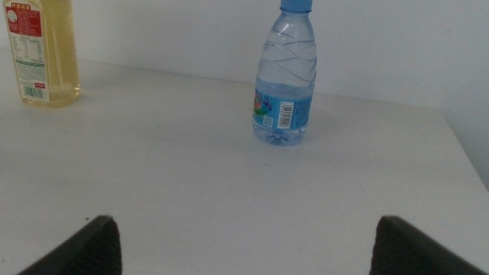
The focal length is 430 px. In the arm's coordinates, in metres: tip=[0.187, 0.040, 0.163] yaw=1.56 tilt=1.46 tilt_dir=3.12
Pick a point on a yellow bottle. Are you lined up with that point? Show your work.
Yellow bottle: at (41, 40)
Where the gripper would land if lowered vertically: below the image
Gap right in the image ≈ -0.212 m
Gap up in the image ≈ 0.382 m
Image right, in the arm's axes = (cos(yaw), sin(yaw)) = (cos(1.56), sin(1.56)) = (0.011, 1.000)
Image up, in the arm's axes = (-sin(yaw), cos(yaw)) = (-1.000, 0.011)
Move = gap right × image right + gap up × image up = -0.212 × (0.011, 1.000) + 0.382 × (-1.000, 0.011) = (-0.384, -0.208) m
Goal = tip + move = (0.187, 0.040) + (-0.384, -0.208) = (-0.197, -0.168) m
Distance to move = √((-0.384)² + (-0.208)²) = 0.437 m
Lined up (within 0.02 m)? 0.437 ≥ 0.02, so no
